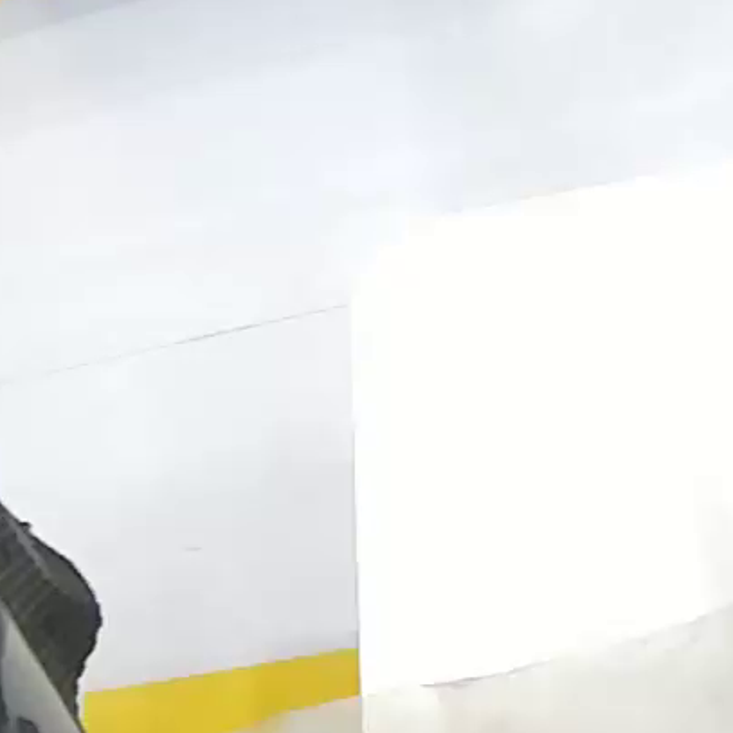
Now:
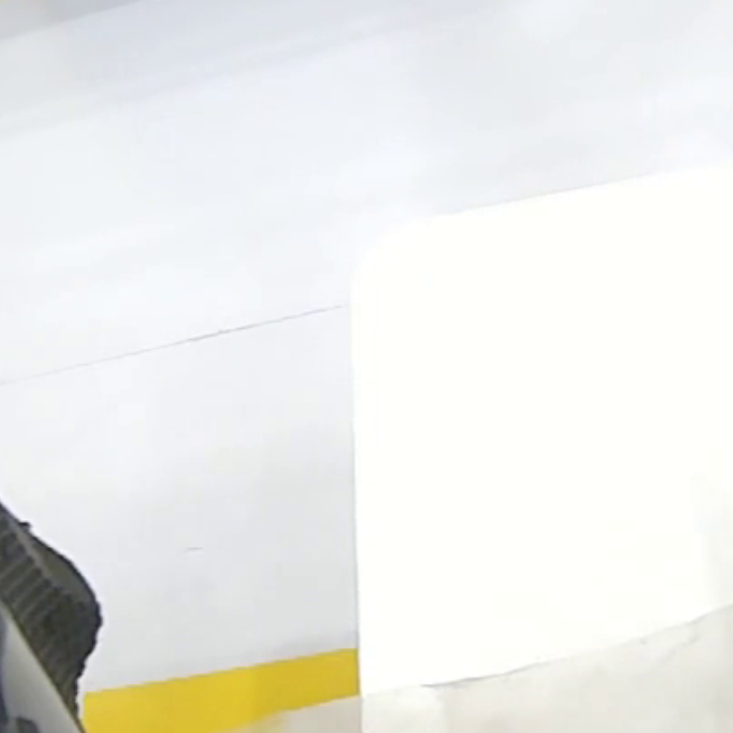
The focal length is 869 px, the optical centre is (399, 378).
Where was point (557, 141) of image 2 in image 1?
[557, 141]
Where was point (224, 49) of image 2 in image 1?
[224, 49]
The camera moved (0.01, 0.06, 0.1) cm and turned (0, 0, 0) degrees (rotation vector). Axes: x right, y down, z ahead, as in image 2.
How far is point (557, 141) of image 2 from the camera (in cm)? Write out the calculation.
In image 1: (557, 141)
Lens distortion: small
With the camera's turn undone = (557, 141) rotated by (0, 0, 0) degrees = (557, 141)
Disparity in x = 557 - 557 = 0 px, too small to triangulate
Depth: about 156.2 cm
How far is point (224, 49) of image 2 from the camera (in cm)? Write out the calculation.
In image 1: (224, 49)
Lens distortion: small
With the camera's turn undone = (224, 49) rotated by (0, 0, 0) degrees = (224, 49)
Disparity in x = 224 - 224 = 0 px, too small to triangulate
Depth: about 203.2 cm
